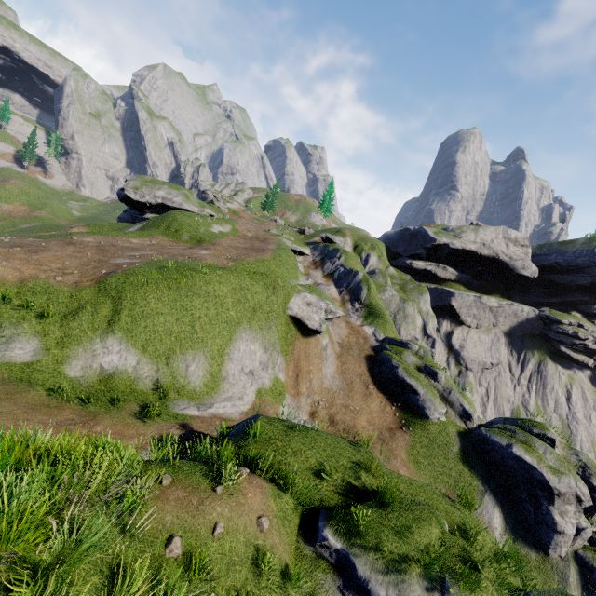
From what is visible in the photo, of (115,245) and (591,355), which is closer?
(115,245)

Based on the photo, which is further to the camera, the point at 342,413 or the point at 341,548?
the point at 342,413

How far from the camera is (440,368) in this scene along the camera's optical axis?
2344 centimetres

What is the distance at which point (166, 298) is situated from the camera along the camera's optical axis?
17.0m

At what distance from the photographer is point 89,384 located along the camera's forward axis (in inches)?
535

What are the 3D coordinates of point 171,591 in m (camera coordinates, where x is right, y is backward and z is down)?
(-2.21, -5.23, 5.15)

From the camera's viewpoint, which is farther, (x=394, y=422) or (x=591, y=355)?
(x=591, y=355)

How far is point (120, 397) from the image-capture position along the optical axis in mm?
13438

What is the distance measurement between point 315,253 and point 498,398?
124 ft

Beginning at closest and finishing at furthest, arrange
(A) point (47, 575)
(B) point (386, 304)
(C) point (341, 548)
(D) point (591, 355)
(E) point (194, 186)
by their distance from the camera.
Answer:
(A) point (47, 575)
(C) point (341, 548)
(B) point (386, 304)
(D) point (591, 355)
(E) point (194, 186)

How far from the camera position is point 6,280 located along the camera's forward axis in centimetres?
1478

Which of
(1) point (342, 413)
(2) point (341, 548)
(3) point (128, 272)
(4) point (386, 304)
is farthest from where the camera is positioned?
(4) point (386, 304)

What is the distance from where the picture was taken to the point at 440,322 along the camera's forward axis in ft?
171

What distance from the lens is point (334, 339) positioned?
26234 mm

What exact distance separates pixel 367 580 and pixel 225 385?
1179 cm

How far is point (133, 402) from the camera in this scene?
1340cm

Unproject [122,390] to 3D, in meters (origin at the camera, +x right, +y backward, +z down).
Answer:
(-8.14, -13.81, 4.29)

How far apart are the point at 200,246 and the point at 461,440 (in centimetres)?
2652

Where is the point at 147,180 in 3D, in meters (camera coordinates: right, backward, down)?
(-22.14, -43.88, -17.34)

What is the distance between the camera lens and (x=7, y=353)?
1266cm

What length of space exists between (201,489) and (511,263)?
60.5 meters

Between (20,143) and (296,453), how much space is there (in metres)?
108

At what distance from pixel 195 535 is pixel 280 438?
13.1 ft
